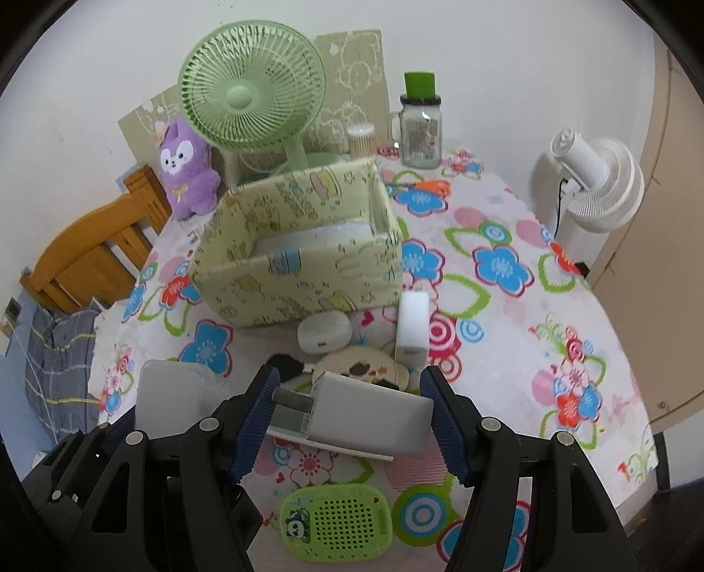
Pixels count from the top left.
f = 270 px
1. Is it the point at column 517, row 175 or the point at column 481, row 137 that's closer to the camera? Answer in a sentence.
Comparing how far the point at column 517, row 175 and the point at column 481, row 137 are from the camera, the nearer is the point at column 481, row 137.
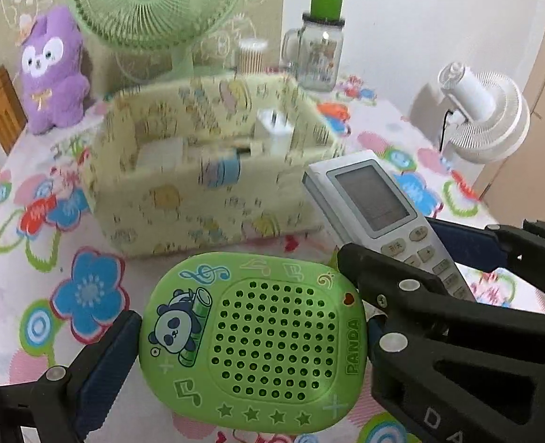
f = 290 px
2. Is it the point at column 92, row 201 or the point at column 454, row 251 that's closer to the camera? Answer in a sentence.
Comparing how far the point at column 92, row 201 and the point at column 454, row 251 are from the camera, the nearer is the point at column 454, row 251.
